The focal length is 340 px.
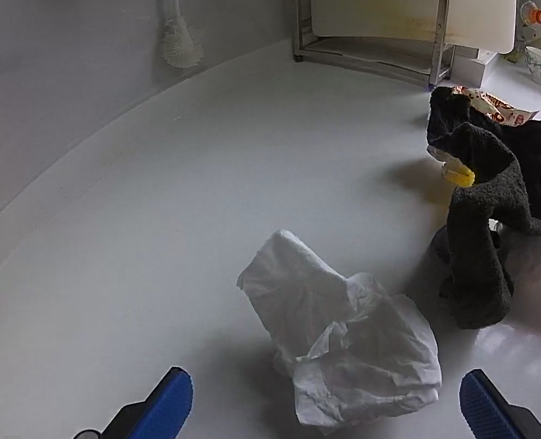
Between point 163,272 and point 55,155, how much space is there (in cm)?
19.0

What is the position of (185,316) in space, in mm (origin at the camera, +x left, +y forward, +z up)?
(49, 178, -52)

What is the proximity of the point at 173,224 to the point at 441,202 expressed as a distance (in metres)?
0.192

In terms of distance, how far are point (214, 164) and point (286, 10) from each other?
11.95 inches

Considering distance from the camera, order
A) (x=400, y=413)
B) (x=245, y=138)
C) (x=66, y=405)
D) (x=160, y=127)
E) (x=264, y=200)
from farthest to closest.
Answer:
(x=160, y=127), (x=245, y=138), (x=264, y=200), (x=66, y=405), (x=400, y=413)

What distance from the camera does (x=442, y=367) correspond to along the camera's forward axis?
0.438 ft

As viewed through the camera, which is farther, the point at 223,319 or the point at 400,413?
the point at 223,319

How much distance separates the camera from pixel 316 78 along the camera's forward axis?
0.413m

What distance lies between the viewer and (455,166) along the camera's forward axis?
0.224 m

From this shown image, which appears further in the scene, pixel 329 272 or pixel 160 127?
pixel 160 127

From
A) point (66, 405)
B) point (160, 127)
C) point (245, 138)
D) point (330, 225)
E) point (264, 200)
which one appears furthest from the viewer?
point (160, 127)

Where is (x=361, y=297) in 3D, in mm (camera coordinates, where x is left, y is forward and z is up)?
(-35, 123, -30)

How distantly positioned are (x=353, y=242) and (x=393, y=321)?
3.36 inches

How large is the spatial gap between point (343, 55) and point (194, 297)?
1.267ft

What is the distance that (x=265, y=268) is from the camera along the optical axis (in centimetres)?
13.7

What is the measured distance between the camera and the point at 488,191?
0.103m

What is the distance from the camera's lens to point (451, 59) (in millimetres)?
380

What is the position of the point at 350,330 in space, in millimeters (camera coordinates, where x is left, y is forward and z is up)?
(-31, 121, -43)

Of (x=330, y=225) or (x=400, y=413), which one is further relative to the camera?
(x=330, y=225)

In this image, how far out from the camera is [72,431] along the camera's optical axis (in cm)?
13.3

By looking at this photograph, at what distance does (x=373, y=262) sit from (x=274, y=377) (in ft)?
0.287

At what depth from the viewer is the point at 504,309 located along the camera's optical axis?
0.117m

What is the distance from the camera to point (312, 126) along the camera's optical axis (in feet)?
1.024
